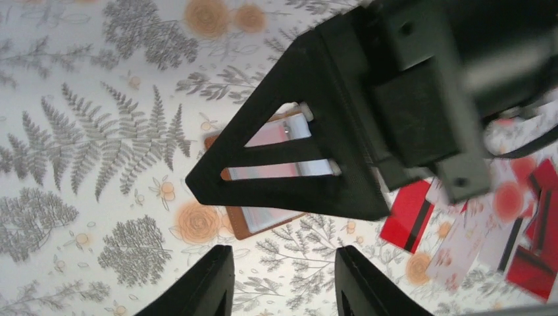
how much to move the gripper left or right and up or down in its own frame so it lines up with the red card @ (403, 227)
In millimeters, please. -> right 138 mm, down 140 mm
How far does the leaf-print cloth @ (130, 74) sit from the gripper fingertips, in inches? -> 9.2 in
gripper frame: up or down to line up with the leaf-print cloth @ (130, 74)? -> up
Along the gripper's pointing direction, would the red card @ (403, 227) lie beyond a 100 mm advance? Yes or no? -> yes
